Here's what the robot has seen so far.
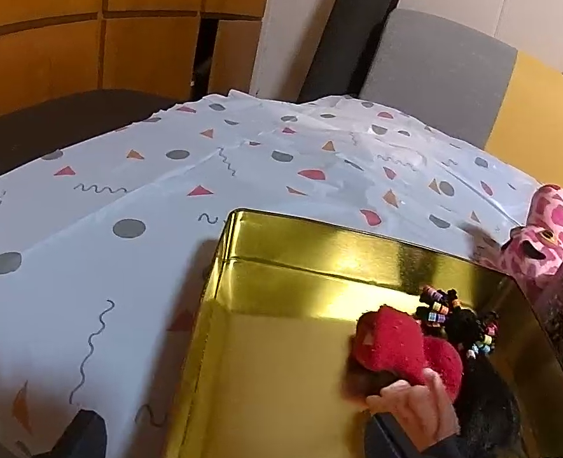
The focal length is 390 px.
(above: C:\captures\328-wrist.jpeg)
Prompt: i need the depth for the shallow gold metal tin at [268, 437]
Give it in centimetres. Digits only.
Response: 20.4

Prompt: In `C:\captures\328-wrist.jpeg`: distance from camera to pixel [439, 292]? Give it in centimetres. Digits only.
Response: 31.3

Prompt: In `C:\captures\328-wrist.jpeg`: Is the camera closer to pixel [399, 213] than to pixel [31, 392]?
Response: No

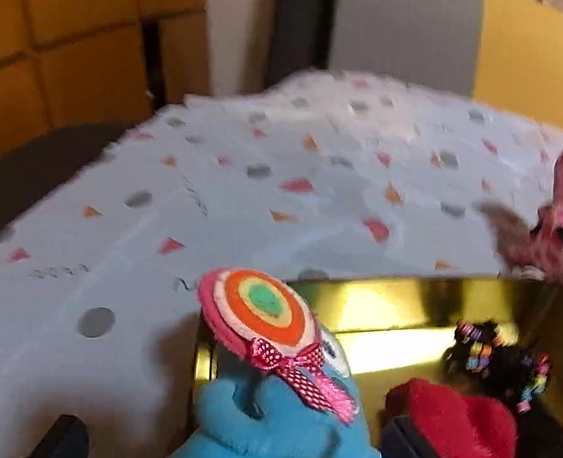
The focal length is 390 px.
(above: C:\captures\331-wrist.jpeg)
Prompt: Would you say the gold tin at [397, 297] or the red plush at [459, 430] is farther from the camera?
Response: gold tin

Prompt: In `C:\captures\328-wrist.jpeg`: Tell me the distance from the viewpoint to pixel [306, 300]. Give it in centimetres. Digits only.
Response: 31.1

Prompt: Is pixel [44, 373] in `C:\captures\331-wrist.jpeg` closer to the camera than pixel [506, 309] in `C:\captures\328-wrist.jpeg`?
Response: Yes

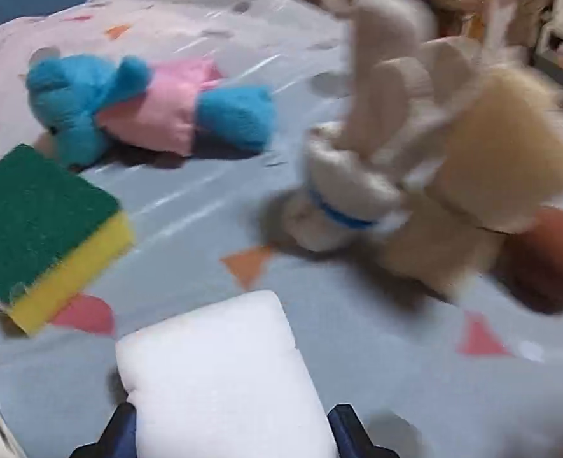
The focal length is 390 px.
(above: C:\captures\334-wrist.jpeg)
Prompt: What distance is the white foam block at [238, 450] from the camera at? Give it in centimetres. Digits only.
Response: 8.9

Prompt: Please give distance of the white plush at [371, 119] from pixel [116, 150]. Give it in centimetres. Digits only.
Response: 16.4

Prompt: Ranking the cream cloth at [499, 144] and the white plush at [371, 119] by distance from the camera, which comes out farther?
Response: white plush

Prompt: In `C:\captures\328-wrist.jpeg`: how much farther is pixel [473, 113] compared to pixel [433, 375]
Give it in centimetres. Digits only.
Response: 73.6

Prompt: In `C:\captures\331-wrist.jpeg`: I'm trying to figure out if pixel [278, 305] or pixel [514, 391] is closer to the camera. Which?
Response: pixel [278, 305]

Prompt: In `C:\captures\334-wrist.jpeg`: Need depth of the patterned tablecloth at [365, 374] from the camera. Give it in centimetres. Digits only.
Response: 13.6

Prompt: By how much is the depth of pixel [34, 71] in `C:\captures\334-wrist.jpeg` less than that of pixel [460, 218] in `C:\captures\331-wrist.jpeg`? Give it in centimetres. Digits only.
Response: 23.2

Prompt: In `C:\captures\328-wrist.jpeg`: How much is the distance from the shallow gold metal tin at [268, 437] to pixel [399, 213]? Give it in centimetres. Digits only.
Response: 34.8

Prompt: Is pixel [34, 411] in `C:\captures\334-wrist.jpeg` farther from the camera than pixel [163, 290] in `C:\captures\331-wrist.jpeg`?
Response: No

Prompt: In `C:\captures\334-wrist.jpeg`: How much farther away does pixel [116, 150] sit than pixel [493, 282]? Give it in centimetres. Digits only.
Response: 5.9

